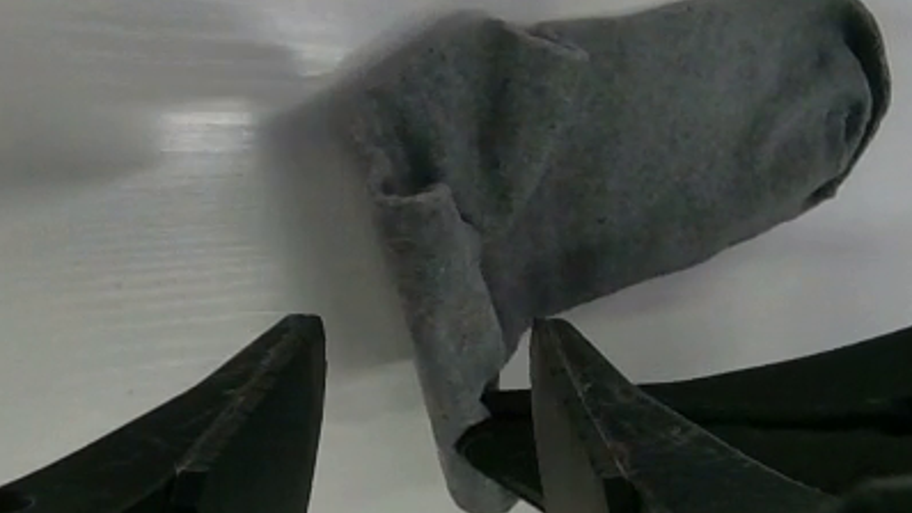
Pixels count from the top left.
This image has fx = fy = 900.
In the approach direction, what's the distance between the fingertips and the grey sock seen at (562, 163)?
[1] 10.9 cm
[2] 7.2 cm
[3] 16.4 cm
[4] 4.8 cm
2
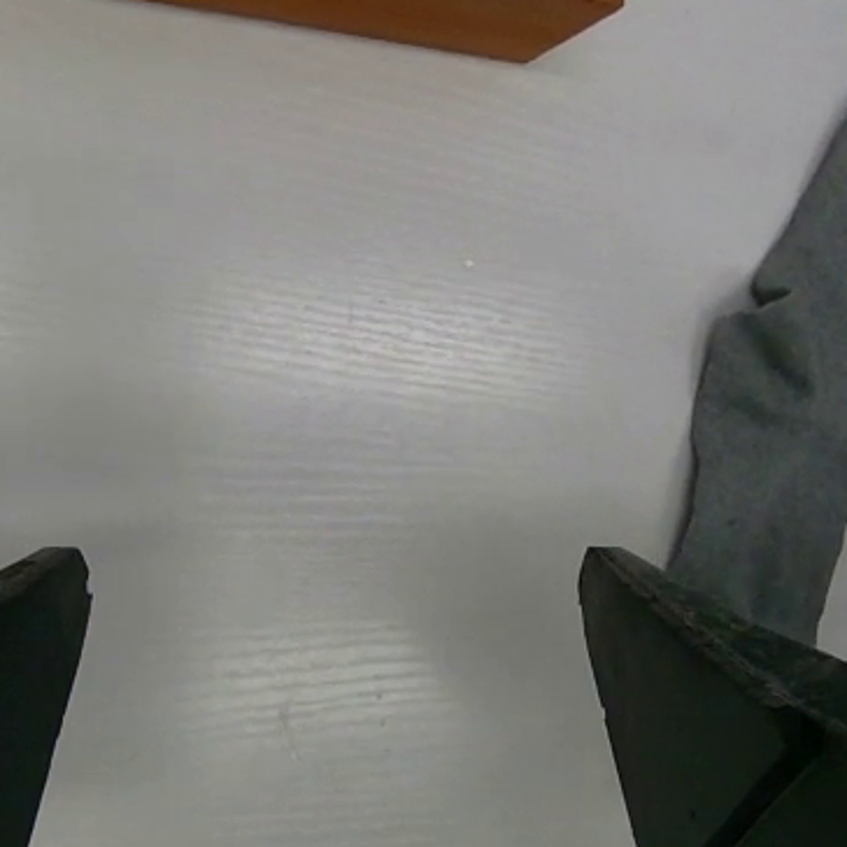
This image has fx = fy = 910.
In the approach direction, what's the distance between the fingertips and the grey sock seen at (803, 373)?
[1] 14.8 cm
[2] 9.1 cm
1
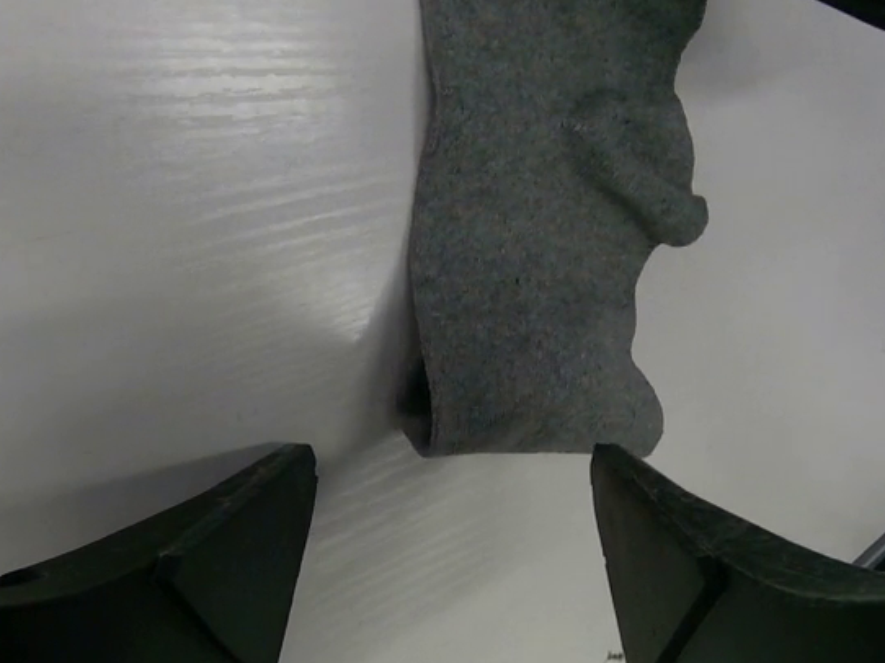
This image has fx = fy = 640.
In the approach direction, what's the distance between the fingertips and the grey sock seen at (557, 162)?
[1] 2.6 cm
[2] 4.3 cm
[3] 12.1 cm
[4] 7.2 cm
4
